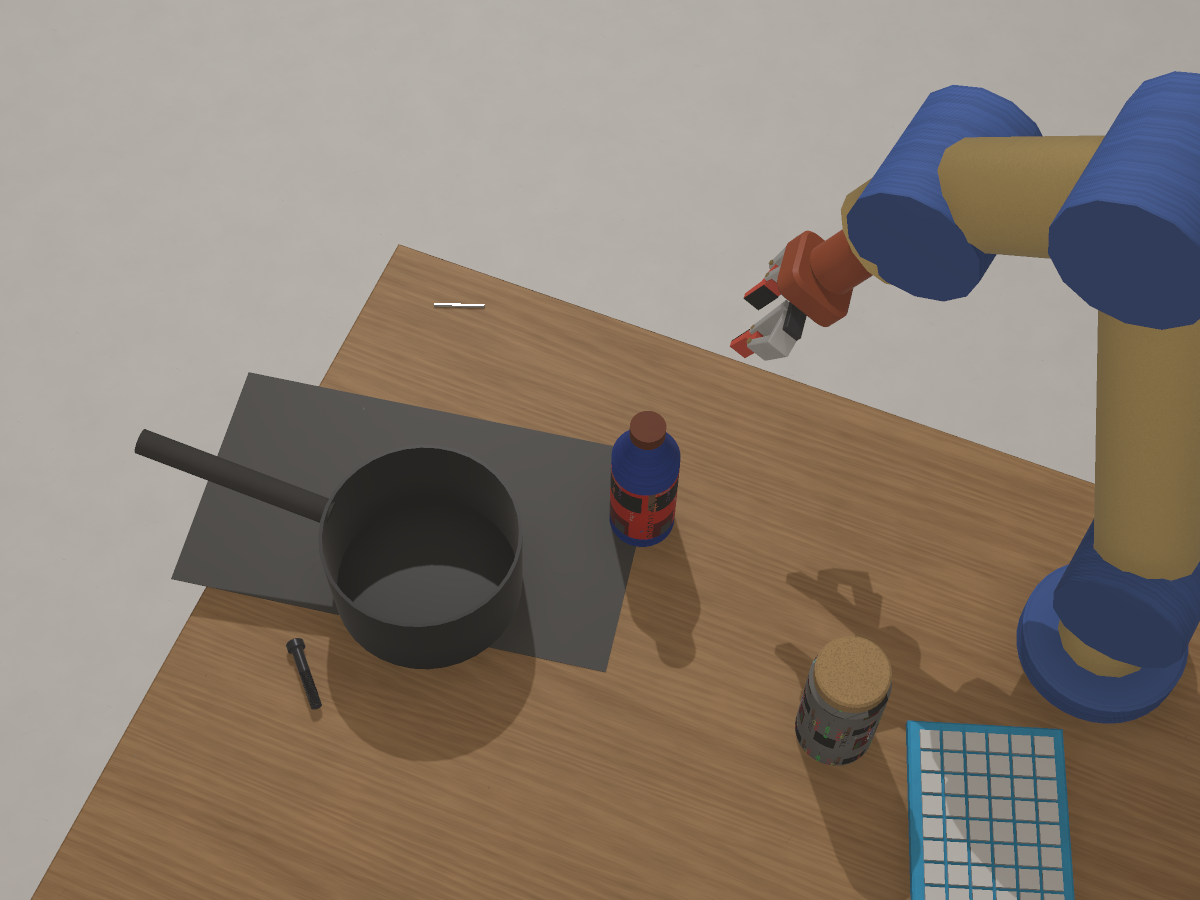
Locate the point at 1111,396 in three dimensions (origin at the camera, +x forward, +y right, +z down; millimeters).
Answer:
(1256, 347, -36)

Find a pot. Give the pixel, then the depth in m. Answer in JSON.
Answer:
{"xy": [399, 545], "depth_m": 1.640}

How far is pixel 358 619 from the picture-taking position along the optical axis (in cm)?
153.1

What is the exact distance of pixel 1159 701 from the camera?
5.105ft

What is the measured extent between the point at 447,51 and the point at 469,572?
1395 millimetres

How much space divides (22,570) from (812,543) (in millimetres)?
1190

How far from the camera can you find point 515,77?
9.177ft

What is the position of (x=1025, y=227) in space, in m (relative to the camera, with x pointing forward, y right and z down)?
(1.212, 0.278, -0.145)

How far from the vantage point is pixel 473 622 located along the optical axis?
152.9 cm

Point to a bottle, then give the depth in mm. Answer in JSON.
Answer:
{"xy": [644, 481], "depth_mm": 1544}

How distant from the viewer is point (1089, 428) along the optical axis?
250.9cm

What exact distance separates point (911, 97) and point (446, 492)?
140.9 cm

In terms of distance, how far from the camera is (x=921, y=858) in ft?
4.913

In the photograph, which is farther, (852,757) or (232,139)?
(232,139)

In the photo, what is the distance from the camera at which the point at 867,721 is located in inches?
57.56

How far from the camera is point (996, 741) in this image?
1544 millimetres

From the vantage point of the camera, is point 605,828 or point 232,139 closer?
point 605,828

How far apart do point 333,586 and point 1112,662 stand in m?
0.644

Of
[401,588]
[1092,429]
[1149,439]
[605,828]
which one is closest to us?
[1149,439]
